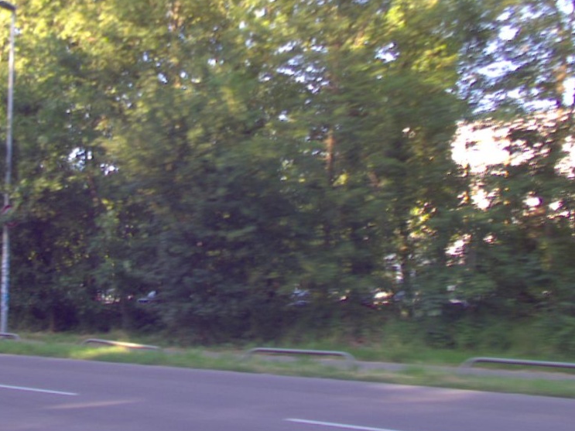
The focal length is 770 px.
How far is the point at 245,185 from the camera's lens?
16.0 meters

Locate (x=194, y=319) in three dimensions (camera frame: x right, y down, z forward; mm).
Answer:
(-2088, 2274, 17259)

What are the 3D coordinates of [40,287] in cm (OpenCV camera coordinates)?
(-669, 188, 2016)

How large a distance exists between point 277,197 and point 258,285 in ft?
11.7

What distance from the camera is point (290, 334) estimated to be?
20.3 metres

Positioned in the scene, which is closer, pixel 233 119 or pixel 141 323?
pixel 233 119

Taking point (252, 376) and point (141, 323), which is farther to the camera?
point (141, 323)

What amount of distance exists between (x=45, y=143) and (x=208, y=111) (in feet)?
12.7

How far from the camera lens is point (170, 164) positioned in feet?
53.8

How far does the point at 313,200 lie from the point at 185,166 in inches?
112

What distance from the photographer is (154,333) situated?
68.3 feet

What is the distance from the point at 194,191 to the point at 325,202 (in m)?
2.91

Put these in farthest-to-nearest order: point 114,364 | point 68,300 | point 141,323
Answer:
point 141,323 → point 68,300 → point 114,364

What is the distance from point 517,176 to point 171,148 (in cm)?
701

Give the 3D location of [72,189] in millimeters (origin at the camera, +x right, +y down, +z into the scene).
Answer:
(-5882, -720, 20613)

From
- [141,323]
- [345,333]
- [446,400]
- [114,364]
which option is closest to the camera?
[446,400]

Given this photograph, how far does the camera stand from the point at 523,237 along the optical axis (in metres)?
17.7

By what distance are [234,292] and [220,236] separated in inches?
54.9

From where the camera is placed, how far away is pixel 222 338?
17289 mm

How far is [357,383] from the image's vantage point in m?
10.6

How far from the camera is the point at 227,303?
55.1 feet

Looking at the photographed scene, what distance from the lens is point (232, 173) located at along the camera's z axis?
51.0ft

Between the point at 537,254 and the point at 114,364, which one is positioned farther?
the point at 537,254
